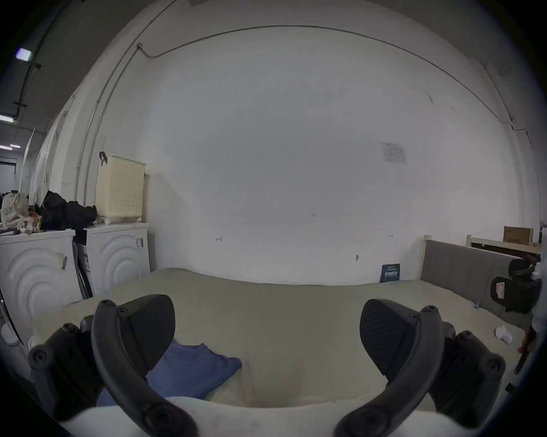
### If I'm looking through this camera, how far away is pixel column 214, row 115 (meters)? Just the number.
1.165

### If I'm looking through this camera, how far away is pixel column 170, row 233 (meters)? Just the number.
1.209

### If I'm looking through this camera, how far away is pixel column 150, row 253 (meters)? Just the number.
1.233

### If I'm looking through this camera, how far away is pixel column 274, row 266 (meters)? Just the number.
1.133

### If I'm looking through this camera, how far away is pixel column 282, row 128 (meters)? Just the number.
1.124

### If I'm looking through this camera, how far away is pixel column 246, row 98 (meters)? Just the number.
1.143

